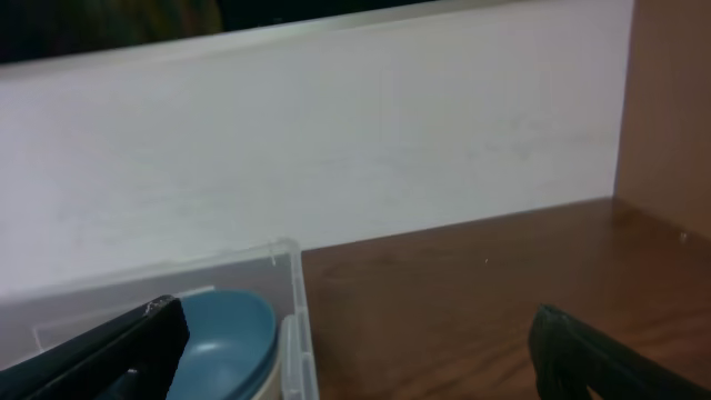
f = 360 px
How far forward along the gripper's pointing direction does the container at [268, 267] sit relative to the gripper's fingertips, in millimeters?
Approx. 263 millimeters
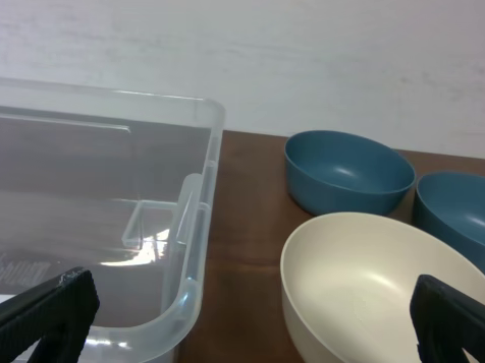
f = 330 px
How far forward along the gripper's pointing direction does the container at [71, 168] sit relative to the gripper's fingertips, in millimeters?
Approx. 277 millimeters
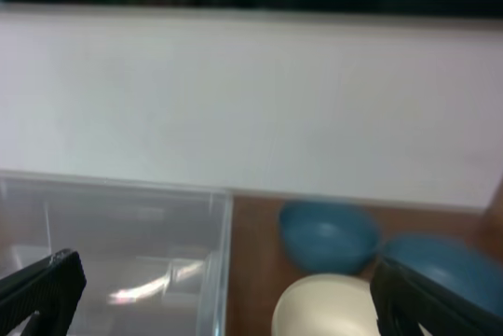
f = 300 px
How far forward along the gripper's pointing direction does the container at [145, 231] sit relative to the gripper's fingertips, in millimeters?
Approx. 323 millimeters
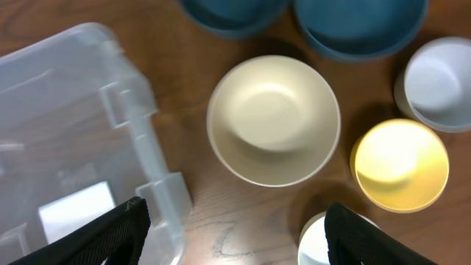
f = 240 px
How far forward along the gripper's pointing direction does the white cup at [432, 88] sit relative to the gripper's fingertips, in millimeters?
Approx. 280 millimeters
